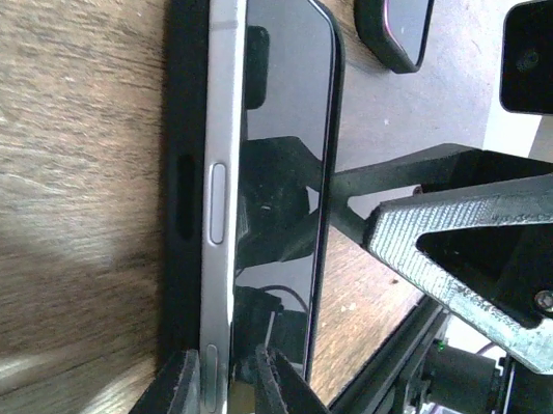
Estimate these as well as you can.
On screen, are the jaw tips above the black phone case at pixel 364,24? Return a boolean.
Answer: False
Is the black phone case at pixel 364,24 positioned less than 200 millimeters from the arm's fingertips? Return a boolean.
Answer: True
